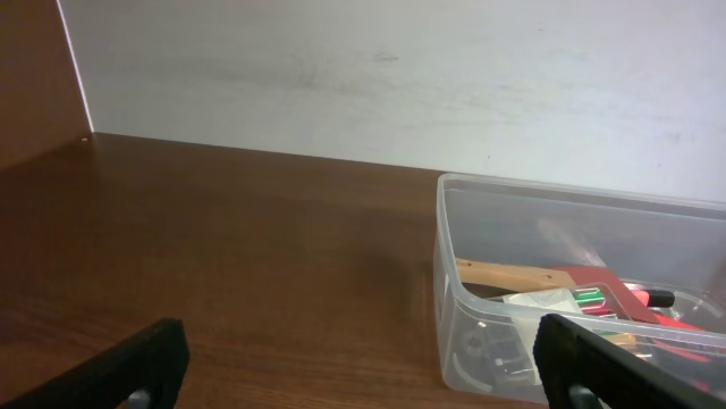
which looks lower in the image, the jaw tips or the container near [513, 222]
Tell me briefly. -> The jaw tips are lower in the image.
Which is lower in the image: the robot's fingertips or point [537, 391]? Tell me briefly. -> In the image, point [537, 391] appears lower than the robot's fingertips.
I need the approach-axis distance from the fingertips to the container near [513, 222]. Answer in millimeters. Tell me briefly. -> Something like 261 millimeters.
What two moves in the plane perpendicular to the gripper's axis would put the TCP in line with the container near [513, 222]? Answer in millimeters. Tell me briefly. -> It's 153 millimeters to the right and 109 millimeters down.
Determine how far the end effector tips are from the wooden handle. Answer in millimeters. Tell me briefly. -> Something like 294 millimeters.
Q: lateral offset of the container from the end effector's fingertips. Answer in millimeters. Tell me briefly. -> Should be 153 millimeters to the right.
